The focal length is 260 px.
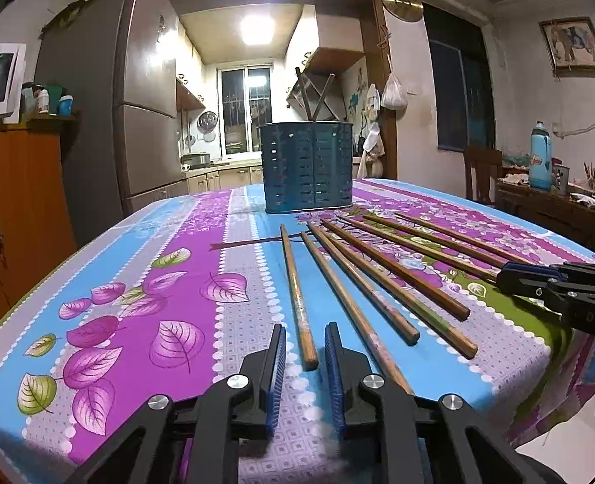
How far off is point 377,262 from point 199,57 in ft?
11.772

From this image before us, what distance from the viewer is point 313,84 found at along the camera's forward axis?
216.4 cm

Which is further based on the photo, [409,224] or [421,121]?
[421,121]

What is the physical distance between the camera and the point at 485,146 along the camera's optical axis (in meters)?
1.811

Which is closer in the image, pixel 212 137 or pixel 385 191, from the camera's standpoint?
pixel 385 191

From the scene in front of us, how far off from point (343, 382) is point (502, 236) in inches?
12.76

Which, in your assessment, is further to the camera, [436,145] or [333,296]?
[436,145]

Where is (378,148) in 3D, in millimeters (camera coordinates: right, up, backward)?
(527, 622, -1610)

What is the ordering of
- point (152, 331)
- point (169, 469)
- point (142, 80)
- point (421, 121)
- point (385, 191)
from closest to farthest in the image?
1. point (169, 469)
2. point (152, 331)
3. point (385, 191)
4. point (142, 80)
5. point (421, 121)

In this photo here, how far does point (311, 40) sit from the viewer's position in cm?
167.4

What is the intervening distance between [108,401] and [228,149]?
3831mm

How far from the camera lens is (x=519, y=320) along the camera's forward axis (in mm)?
120

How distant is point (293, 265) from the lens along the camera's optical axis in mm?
216

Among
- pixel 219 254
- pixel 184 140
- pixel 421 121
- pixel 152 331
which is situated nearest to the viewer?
pixel 152 331

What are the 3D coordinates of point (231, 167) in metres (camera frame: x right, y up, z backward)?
(-0.820, 0.936, -3.118)

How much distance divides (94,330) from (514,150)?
8.785 ft

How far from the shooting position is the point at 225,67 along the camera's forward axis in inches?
121.38

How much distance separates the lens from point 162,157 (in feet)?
3.449

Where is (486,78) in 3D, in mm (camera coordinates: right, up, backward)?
(1690, 1542, -1591)

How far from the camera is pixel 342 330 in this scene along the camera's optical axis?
0.137 m

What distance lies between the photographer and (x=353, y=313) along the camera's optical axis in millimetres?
146

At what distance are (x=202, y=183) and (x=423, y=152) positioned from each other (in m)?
1.749

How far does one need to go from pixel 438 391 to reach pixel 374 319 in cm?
6.1
